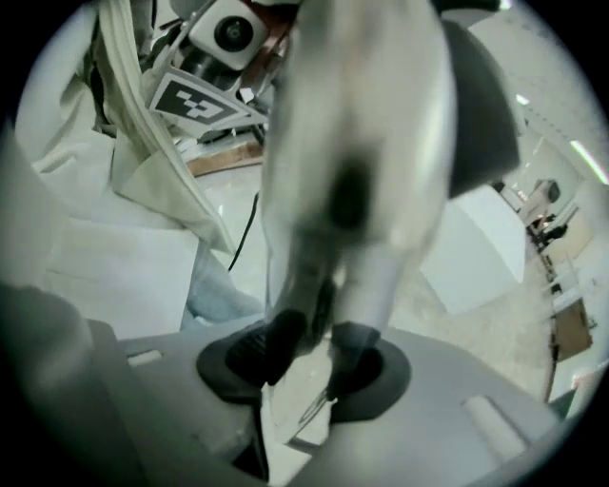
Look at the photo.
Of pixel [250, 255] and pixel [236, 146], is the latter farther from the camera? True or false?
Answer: True.
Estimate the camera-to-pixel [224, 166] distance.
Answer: Around 205 centimeters.
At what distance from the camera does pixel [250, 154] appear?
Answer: Around 208 centimeters.
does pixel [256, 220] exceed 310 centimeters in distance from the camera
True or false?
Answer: False.
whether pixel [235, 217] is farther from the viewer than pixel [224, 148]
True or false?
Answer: False.
